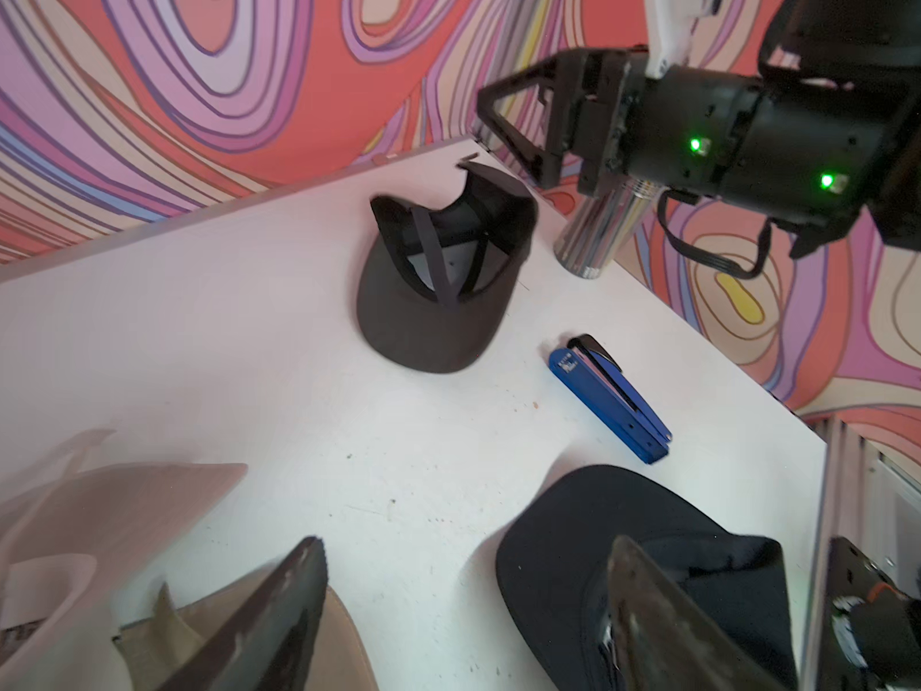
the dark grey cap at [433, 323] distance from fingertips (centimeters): 32.8
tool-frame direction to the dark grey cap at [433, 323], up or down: down
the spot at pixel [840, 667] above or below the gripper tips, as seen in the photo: below
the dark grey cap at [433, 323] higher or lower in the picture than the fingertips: higher
